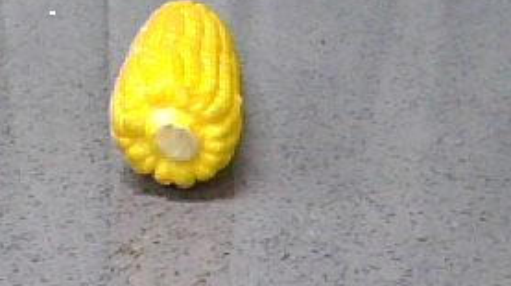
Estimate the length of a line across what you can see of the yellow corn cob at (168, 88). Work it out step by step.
Actual span: about 4.9 cm
Opposite edges: (121, 73), (240, 113)
Apparent span = sqrt((240 - 121)^2 + (113 - 73)^2) = 126 px
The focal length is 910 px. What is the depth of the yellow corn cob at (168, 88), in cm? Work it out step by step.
Depth = focal length * actual span / apparent span = 910 * 4.9 / 126 = 35.4 cm
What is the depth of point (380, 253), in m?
0.313
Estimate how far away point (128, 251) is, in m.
0.311
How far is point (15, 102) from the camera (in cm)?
43.4
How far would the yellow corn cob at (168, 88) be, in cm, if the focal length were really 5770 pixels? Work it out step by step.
Depth = focal length * actual span / apparent span = 5770 * 4.9 / 126 = 224.4 cm
